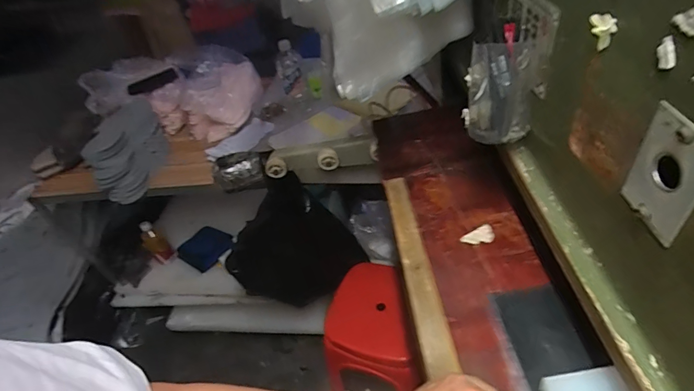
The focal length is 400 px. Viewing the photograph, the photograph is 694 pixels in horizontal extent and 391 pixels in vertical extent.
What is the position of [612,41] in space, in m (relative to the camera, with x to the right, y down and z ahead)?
(0.213, -0.124, 0.321)

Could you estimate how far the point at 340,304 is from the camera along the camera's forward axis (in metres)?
1.08

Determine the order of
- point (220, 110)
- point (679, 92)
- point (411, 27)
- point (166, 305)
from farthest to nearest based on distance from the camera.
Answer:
point (166, 305), point (220, 110), point (411, 27), point (679, 92)

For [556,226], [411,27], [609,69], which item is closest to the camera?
[609,69]

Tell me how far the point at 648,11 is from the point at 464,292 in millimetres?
340

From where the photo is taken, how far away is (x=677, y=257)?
0.29 metres

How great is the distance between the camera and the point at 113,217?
1466 mm

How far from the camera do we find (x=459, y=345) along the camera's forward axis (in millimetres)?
449

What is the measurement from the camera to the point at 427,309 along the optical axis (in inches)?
18.55

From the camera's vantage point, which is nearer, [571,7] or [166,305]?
[571,7]

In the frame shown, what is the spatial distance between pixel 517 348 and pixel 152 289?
126.4 centimetres

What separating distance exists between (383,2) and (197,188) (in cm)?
78.9

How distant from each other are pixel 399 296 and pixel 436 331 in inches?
22.92

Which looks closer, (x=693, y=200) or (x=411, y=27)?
(x=693, y=200)

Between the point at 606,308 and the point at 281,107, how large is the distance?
104.0 cm

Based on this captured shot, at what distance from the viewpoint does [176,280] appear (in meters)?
1.37

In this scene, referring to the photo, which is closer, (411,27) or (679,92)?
(679,92)

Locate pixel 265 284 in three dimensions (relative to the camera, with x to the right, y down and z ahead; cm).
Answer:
(-22.1, 24.2, 108.5)

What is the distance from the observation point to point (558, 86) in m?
0.43

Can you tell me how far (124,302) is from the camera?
1.36 metres

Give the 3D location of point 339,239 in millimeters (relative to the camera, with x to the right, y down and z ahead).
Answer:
(-20, 113, 1033)

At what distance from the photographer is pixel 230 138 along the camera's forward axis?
1.19 meters

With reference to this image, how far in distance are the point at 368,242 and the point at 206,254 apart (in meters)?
0.56
